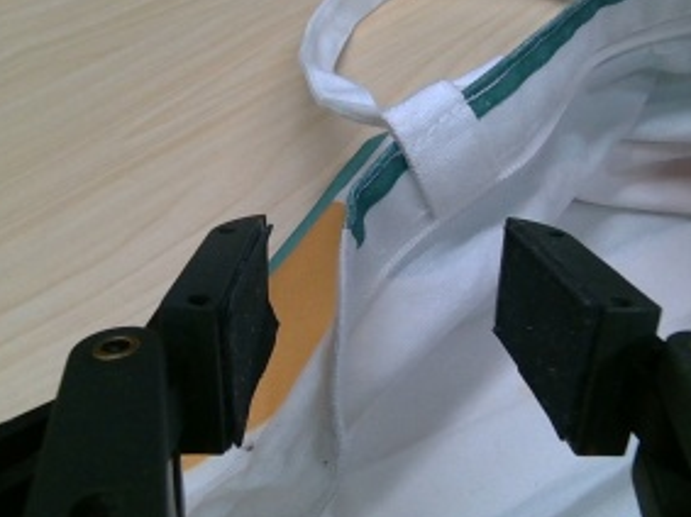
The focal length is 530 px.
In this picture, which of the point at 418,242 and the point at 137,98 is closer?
the point at 418,242

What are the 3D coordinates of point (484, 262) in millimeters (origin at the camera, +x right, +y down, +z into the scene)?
(44, 1, 166)

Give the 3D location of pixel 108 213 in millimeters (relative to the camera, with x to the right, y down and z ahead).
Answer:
(-111, -21, 248)

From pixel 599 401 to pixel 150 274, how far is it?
0.646 ft

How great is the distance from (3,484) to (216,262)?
0.139 feet

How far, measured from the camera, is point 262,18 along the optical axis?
0.303 meters

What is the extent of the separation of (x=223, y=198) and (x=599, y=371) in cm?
20.0

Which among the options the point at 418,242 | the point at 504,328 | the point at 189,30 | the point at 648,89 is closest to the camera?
the point at 504,328

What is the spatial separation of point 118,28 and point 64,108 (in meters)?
0.063

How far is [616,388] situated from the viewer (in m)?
0.079

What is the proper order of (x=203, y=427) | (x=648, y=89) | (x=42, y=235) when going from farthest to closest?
1. (x=42, y=235)
2. (x=648, y=89)
3. (x=203, y=427)

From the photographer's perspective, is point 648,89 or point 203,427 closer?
point 203,427

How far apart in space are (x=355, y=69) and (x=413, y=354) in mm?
180

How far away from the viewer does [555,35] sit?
0.156m

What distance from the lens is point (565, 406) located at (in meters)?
0.085

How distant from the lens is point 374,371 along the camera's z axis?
0.154m

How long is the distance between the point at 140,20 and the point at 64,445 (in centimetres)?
30.9

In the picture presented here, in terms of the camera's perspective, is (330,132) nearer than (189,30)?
Yes

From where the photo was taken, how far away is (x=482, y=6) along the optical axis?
0.986 ft

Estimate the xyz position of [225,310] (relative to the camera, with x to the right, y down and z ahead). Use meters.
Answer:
(-0.018, 0.008, 0.079)

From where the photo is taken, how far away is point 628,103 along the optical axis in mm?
210

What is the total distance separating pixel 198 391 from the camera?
8.0 centimetres

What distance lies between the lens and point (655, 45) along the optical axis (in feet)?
0.634
